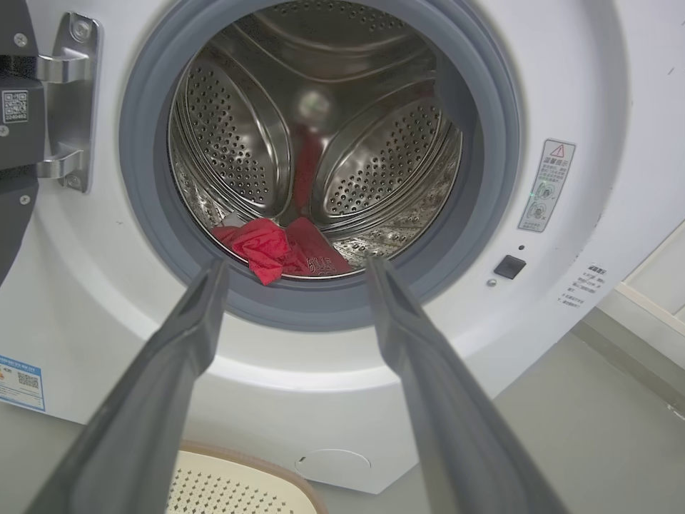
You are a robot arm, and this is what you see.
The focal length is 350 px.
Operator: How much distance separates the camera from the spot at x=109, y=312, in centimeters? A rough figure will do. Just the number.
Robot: 35
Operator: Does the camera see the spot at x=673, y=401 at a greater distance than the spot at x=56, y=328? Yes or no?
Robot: yes
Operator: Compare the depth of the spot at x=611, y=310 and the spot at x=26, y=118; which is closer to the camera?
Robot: spot at x=26, y=118
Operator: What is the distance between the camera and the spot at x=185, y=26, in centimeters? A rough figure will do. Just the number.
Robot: 23
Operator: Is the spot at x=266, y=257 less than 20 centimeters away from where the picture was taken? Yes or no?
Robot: no
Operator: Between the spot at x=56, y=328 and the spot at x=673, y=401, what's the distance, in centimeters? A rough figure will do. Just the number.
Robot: 188
